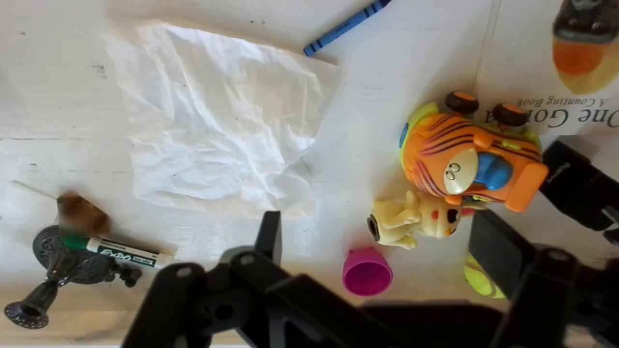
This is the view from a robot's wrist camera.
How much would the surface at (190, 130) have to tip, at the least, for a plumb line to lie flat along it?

about 87 degrees

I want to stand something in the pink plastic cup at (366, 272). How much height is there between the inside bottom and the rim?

about 2cm

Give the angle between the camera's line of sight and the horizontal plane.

about 59 degrees

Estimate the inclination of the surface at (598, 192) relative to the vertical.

about 33 degrees

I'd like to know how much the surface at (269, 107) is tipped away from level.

about 20 degrees

